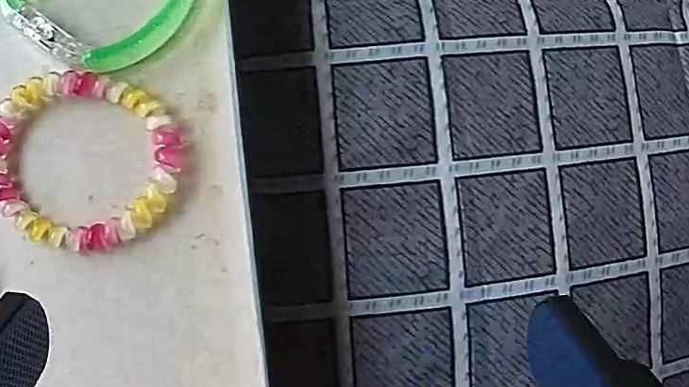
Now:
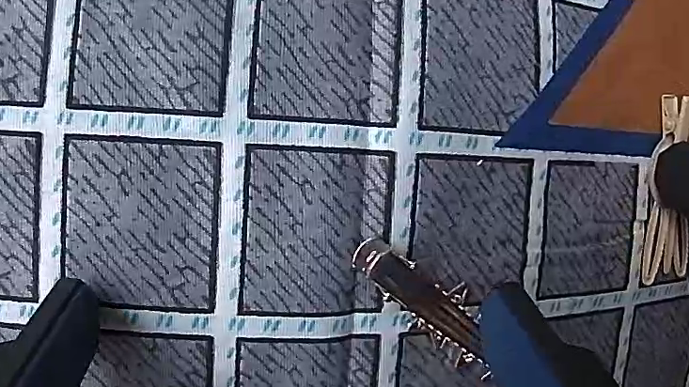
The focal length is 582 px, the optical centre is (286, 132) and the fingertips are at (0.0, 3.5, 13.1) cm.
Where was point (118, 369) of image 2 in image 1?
[601, 306]
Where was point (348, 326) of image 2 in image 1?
out of view
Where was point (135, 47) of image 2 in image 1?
[583, 109]
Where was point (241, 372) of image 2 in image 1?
[663, 290]
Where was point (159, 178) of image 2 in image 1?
[610, 182]
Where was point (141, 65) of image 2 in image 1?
[588, 119]
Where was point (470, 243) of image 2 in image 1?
out of view
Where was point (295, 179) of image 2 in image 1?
[672, 170]
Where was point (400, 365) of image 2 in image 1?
out of view
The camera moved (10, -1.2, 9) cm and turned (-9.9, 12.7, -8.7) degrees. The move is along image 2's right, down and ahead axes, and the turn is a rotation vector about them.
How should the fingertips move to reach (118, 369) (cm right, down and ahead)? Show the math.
Same point in image 1: (601, 306)
Lens distortion: too large to triangulate
Depth ~ 12.0 cm
Right of the camera ~ -3.8 cm
Down from the camera ~ 5.4 cm
Offset = (right, down, depth) - fingertips = (-3.8, 5.4, 12.0) - (0.0, 3.5, 13.1) = (-3.8, 1.9, -1.1) cm
Between the fingers? maybe
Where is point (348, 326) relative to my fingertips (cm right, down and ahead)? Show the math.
Same point in image 1: out of view, so can't triangulate
Depth ~ 13.0 cm
Right of the camera ~ 1.5 cm
Down from the camera ~ 4.5 cm
Offset = (right, down, depth) - fingertips = (1.5, 4.5, 13.0) - (0.0, 3.5, 13.1) = (1.5, 1.0, -0.1) cm
Between the fingers? yes
